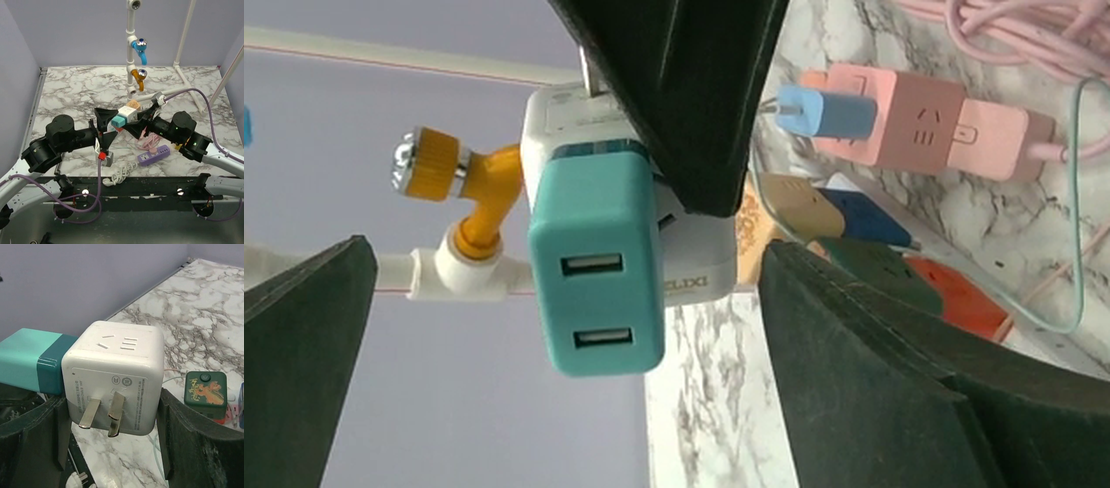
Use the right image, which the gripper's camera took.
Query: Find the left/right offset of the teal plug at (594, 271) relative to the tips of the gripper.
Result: Right: 0.6 cm
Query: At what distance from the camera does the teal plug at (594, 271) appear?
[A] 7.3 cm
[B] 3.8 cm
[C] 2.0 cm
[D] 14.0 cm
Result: [D] 14.0 cm
